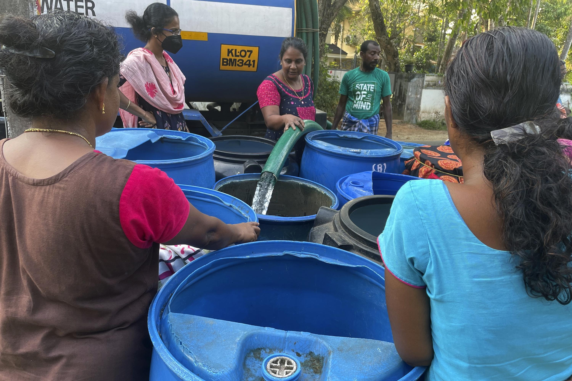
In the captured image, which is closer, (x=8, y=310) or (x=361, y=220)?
(x=8, y=310)

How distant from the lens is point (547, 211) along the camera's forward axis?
766mm

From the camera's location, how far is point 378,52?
4.39m

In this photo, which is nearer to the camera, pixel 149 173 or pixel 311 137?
pixel 149 173

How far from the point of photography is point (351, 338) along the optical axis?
1.05 m

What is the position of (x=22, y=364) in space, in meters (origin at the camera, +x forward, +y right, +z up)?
(1.04, -0.68, -0.45)

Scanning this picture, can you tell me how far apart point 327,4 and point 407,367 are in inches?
311

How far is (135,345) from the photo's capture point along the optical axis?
1.10m

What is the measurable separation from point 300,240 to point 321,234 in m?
0.36

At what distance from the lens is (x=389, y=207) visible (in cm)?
201

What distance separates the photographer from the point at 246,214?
5.58 ft

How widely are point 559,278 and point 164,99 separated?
2652mm

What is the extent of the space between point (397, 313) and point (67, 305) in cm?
80

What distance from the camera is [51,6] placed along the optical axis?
3791mm

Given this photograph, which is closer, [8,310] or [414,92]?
[8,310]

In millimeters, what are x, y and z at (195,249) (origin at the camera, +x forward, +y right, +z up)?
(1500, -336, -221)

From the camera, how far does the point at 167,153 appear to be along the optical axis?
2346 millimetres

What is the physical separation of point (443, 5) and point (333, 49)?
18.0 meters

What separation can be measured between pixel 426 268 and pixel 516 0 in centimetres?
928

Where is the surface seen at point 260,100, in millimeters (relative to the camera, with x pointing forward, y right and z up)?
(3057, -193, 682)

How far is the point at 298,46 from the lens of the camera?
3.14m

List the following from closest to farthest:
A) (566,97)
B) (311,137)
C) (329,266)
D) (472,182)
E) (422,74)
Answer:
(472,182) < (329,266) < (311,137) < (566,97) < (422,74)

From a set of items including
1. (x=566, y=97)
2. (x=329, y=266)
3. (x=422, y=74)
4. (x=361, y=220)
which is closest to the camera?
(x=329, y=266)
